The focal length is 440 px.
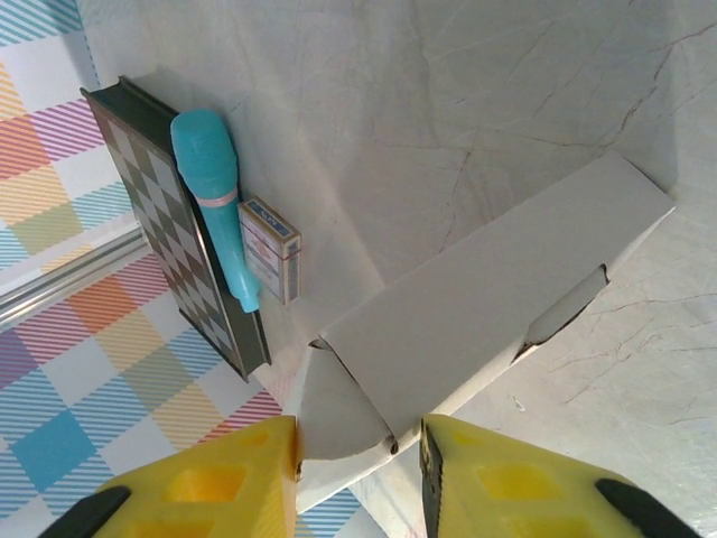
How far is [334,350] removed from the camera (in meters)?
0.098

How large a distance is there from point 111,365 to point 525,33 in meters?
0.803

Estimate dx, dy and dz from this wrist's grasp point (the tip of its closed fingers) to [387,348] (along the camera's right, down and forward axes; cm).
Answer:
(0.6, -1.7, 0.7)

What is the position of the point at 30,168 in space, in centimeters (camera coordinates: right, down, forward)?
(-43.4, -13.7, 58.6)

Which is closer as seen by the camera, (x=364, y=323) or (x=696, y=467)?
(x=364, y=323)

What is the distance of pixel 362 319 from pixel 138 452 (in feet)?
2.443

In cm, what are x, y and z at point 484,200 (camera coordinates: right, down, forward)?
(6.1, -3.3, 20.5)

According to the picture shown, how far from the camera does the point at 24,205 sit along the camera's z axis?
62.4 centimetres

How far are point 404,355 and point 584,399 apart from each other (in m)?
0.172

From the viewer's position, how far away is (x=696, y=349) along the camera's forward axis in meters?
0.169

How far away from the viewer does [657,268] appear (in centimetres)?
16.4

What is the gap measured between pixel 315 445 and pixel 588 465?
49 mm

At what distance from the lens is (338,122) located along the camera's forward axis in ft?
0.819

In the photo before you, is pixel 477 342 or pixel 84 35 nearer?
pixel 477 342

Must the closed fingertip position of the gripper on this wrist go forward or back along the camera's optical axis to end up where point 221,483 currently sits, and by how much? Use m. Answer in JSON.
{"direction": "back", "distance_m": 0.021}

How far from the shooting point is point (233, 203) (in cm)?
37.3

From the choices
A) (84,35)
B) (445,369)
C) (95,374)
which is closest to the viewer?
(445,369)

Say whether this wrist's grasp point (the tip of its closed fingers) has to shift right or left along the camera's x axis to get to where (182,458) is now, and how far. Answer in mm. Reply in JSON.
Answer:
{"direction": "left", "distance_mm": 30}

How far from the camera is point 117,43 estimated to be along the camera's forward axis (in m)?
0.417

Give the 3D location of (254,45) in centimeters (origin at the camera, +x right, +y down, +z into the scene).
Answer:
(-6.0, -13.7, 26.6)

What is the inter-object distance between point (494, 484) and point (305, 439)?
3.7 centimetres

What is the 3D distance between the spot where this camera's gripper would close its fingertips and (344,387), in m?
0.011

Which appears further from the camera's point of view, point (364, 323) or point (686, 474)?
point (686, 474)

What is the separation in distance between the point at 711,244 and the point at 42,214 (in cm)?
78.6

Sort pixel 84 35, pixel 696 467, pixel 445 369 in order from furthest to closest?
pixel 84 35 → pixel 696 467 → pixel 445 369

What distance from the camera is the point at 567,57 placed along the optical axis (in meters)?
0.148

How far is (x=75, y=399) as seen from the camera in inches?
28.07
